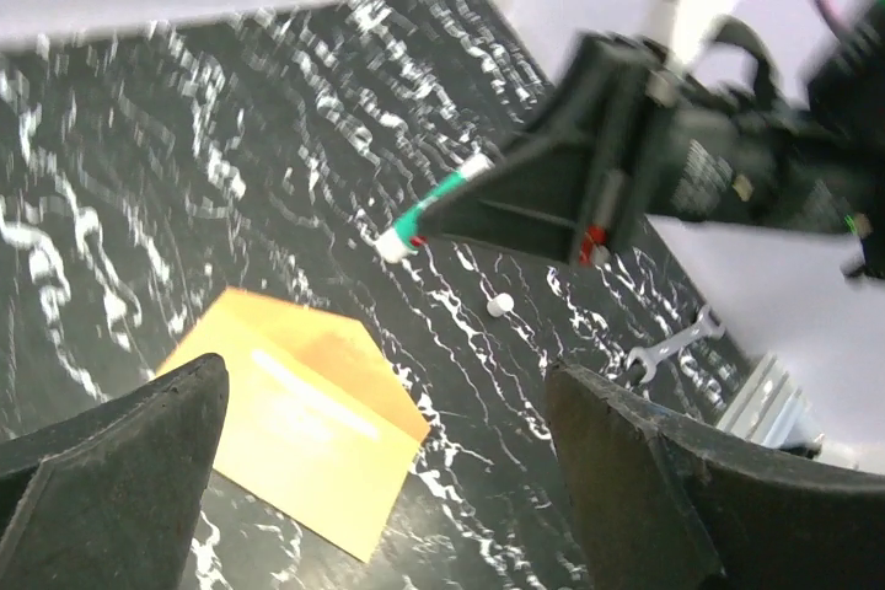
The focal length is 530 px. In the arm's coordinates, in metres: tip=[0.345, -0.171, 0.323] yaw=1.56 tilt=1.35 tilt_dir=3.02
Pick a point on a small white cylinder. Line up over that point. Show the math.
Small white cylinder: at (500, 304)
Going straight down, the gripper lands at: (215, 482)
Error right in the image ≈ 0.262 m
Error up in the image ≈ 0.191 m
Image right, in the arm's axes = (cos(yaw), sin(yaw)) = (cos(1.56), sin(1.56)) = (0.011, 1.000)
Image up, in the arm's axes = (-sin(yaw), cos(yaw)) = (-1.000, 0.011)
Move = error right × image right + error up × image up = 0.262 × (0.011, 1.000) + 0.191 × (-1.000, 0.011) = (-0.188, 0.264) m
Goal = tip + move = (0.345, -0.171) + (-0.188, 0.264) = (0.157, 0.093) m
Length of the move = √((-0.188)² + 0.264²) = 0.324 m
Lined up before moving (within 0.02 m)? 0.324 ≥ 0.02, so no
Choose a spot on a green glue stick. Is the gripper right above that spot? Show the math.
Green glue stick: at (392, 245)
Going straight down, the gripper lands at: (215, 482)
Error right in the image ≈ 0.059 m
Error up in the image ≈ 0.120 m
Image right, in the arm's axes = (cos(yaw), sin(yaw)) = (cos(1.56), sin(1.56)) = (0.011, 1.000)
Image up, in the arm's axes = (-sin(yaw), cos(yaw)) = (-1.000, 0.011)
Move = error right × image right + error up × image up = 0.059 × (0.011, 1.000) + 0.120 × (-1.000, 0.011) = (-0.119, 0.060) m
Goal = tip + move = (0.345, -0.171) + (-0.119, 0.060) = (0.226, -0.111) m
Length of the move = √((-0.119)² + 0.060²) = 0.133 m
Lined up (within 0.02 m)? 0.133 ≥ 0.02, so no
